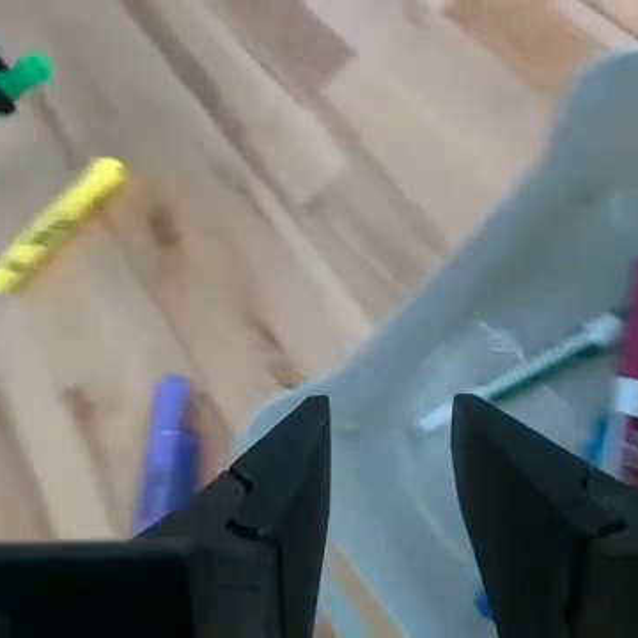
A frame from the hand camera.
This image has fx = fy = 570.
Trimming the picture from its right side, which would disappear sooner: the yellow marker seen at <41, 238> or the purple marker seen at <167, 488>? the purple marker
With image rows numbered from the top starting at zero, is the row number of the yellow marker seen at <41, 238> smaller than that of the purple marker seen at <167, 488>? yes
Which half of the picture (right or left) would you mask so that the yellow marker seen at <41, 238> disappears? left
